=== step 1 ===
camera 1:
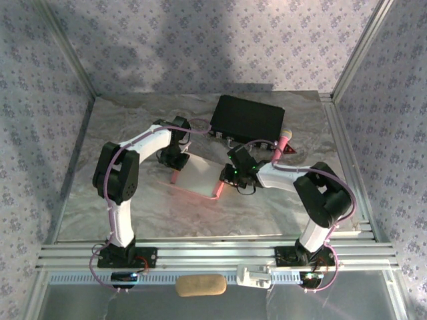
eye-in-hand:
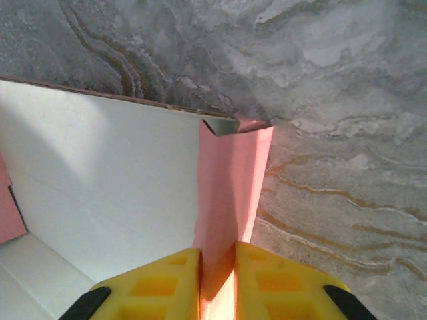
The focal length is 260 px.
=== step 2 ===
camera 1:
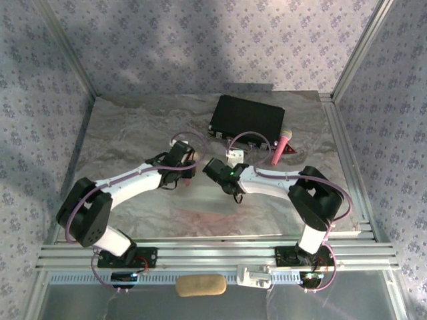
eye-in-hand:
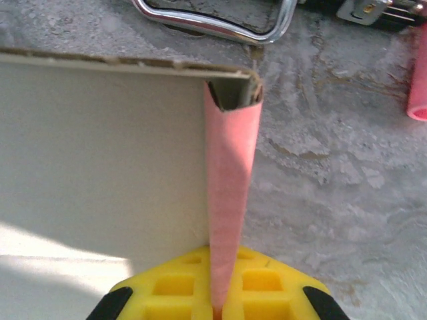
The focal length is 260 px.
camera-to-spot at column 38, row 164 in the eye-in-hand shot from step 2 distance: 90 millimeters.
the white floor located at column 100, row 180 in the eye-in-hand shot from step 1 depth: 135 millimeters.
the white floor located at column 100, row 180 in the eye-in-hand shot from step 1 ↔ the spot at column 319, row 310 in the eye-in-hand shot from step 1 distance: 116 millimeters.
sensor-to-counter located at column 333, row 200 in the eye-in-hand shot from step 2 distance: 159 millimeters.
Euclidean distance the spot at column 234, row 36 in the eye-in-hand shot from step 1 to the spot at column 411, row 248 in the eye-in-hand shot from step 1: 87 millimeters.
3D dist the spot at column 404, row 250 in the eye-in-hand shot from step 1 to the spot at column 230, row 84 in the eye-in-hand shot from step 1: 76 millimeters.
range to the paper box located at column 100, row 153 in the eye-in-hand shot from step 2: 86 millimeters.
